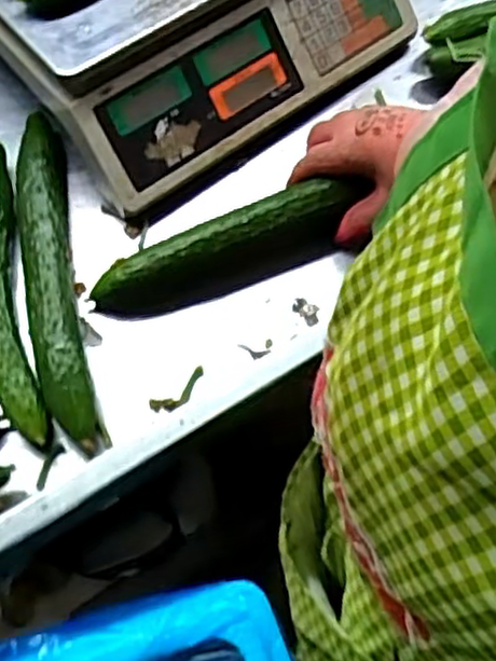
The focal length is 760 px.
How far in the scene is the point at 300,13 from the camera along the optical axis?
61.5 cm

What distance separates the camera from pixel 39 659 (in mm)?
478

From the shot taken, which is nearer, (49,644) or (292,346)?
(49,644)

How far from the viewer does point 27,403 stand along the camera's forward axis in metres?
0.509

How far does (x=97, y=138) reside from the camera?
0.558 m

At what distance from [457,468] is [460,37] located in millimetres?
538

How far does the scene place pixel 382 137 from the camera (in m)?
0.548

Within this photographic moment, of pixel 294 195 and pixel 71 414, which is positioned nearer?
pixel 71 414

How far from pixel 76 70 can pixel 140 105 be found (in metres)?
0.059

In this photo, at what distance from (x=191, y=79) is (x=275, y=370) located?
23.8cm

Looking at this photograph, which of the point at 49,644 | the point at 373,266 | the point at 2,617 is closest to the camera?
the point at 373,266

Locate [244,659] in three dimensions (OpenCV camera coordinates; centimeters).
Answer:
(-0.4, 19.5, 48.6)

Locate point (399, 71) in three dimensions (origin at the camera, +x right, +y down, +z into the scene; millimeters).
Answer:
(134, -231, 674)

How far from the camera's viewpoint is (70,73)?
533 millimetres

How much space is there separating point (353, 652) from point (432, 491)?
245 mm

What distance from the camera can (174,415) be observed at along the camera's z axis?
20.68 inches

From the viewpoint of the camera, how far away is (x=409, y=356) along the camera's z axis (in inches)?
9.91

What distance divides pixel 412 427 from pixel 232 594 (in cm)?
30.4

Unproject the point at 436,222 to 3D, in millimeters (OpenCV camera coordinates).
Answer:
(63, -37, 265)

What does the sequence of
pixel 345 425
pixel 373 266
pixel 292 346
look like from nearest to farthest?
pixel 345 425 < pixel 373 266 < pixel 292 346

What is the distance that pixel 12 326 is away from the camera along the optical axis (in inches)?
20.97

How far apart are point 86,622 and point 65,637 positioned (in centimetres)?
1.6

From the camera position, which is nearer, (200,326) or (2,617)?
(200,326)
